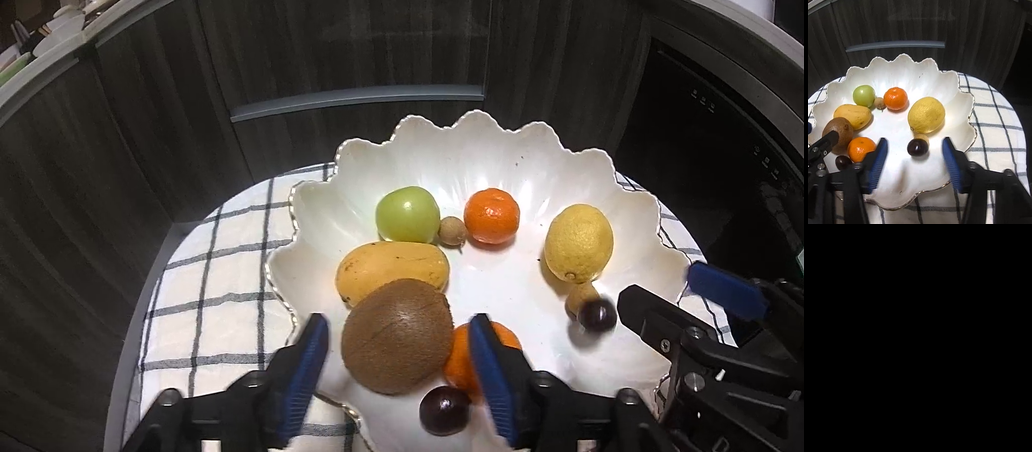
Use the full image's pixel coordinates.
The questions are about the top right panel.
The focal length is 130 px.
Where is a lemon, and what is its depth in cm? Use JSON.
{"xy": [926, 114], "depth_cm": 18.8}
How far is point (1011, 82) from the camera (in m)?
0.582
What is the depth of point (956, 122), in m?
0.197
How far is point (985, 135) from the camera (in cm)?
21.6
